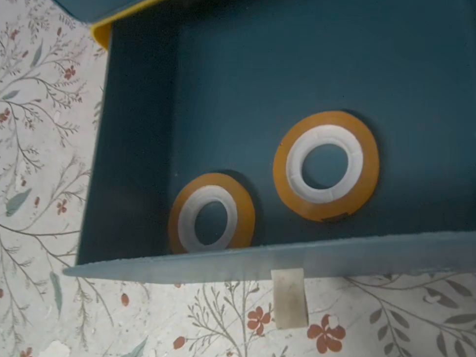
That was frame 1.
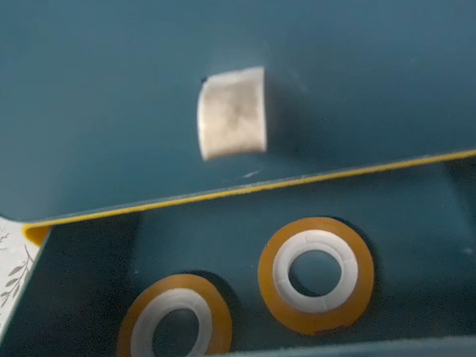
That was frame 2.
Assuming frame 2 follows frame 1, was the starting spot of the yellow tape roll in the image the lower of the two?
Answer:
no
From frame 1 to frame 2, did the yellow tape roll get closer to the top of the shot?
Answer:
no
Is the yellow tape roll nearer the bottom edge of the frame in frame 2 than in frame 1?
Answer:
yes
